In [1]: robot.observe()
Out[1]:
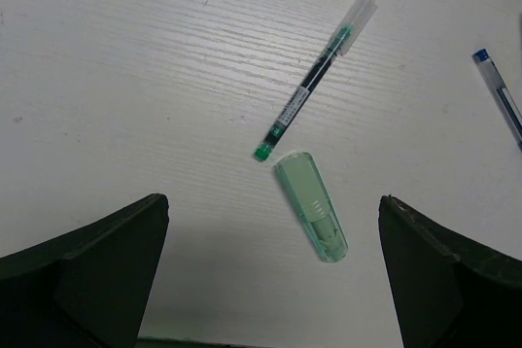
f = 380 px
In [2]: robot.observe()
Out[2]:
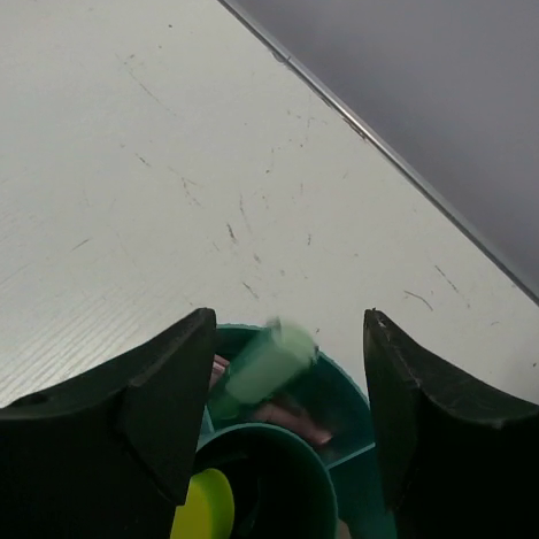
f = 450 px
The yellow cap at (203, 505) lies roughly 64 mm from the fingertips.
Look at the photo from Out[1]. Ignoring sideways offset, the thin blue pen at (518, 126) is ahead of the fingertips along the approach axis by 137 mm.
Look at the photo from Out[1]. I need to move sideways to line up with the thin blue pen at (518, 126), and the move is 196 mm right.
